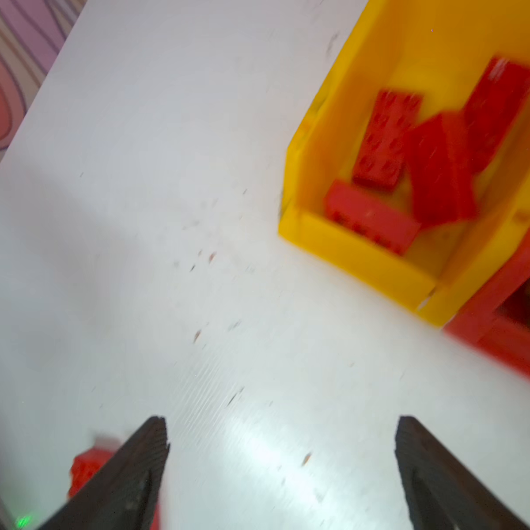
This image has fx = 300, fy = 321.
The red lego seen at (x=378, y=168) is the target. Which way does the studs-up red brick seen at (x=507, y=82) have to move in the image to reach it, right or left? Left
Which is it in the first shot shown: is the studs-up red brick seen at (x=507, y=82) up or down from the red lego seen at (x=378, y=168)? Up
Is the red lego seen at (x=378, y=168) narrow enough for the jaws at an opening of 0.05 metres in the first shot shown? Yes
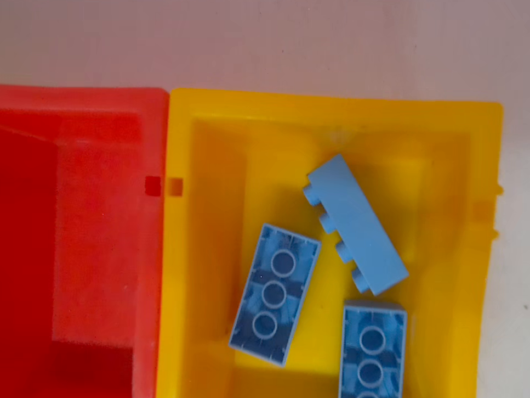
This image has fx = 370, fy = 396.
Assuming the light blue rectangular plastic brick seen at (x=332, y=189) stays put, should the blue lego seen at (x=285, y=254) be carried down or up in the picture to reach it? Up
